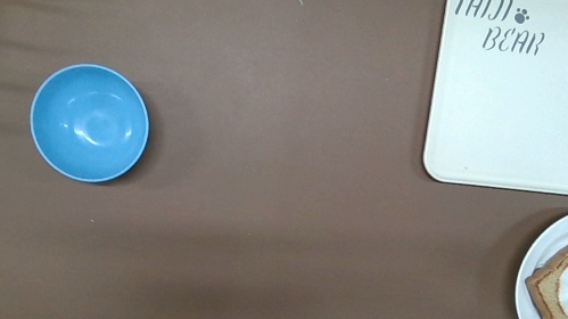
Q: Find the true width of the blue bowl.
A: I'd put it at 135 mm.
